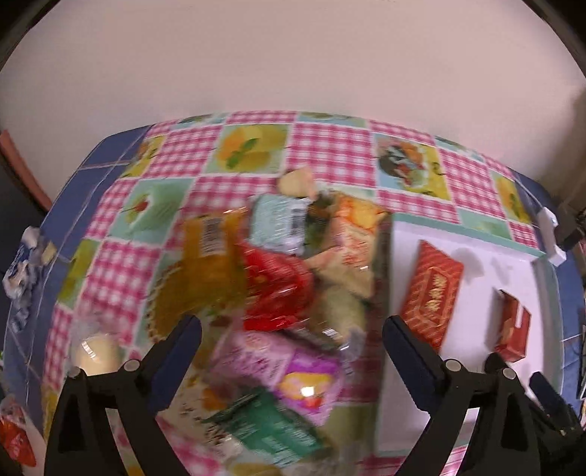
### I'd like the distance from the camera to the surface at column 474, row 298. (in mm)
Close to 189mm.

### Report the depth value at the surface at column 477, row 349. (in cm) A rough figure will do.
16cm, roughly.

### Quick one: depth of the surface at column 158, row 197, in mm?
Estimated at 285mm.

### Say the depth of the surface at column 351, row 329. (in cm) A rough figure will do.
The camera is 15cm from the surface at column 351, row 329.

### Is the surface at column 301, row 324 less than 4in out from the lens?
no

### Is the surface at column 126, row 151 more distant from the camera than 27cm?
yes

